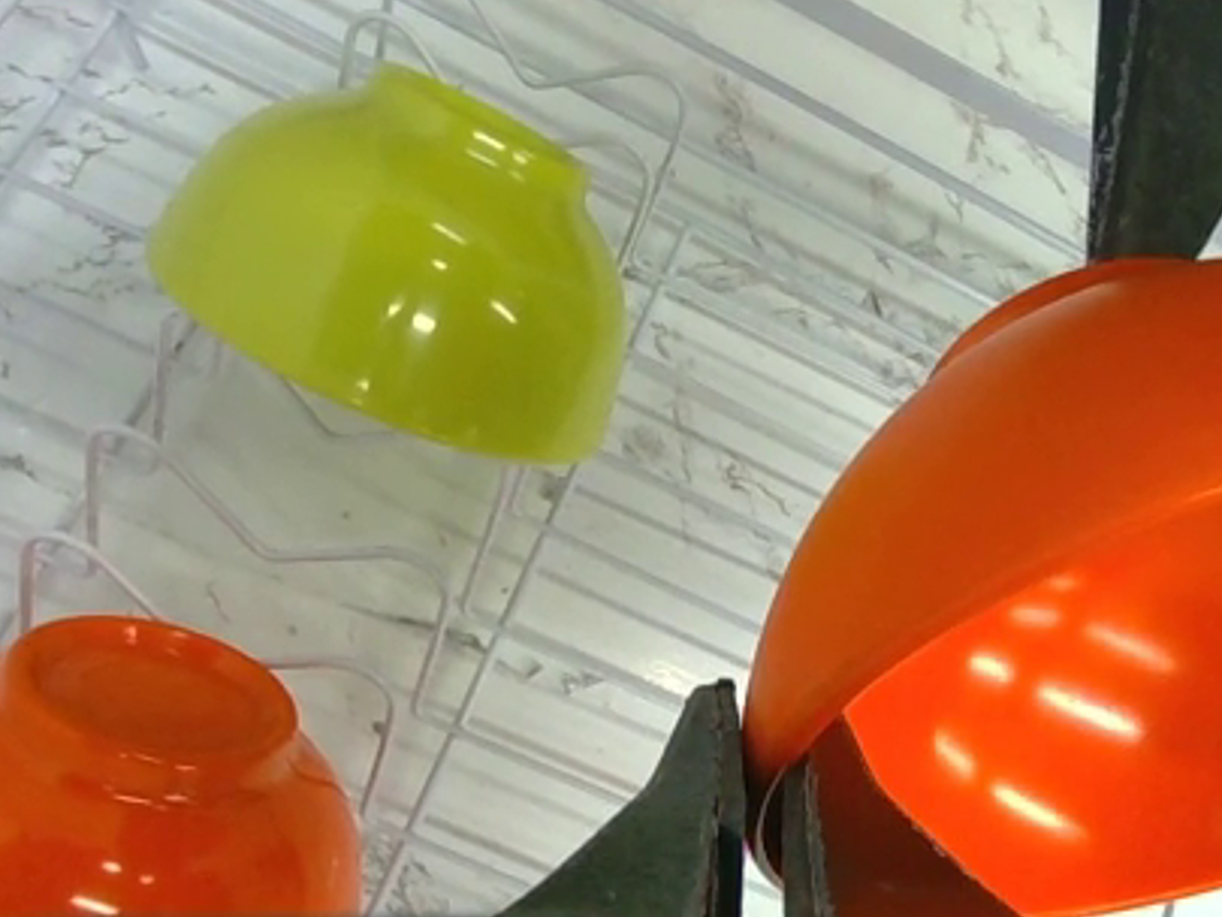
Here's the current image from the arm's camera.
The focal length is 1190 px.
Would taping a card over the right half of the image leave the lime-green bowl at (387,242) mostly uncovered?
yes
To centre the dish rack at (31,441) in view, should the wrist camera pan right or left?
left
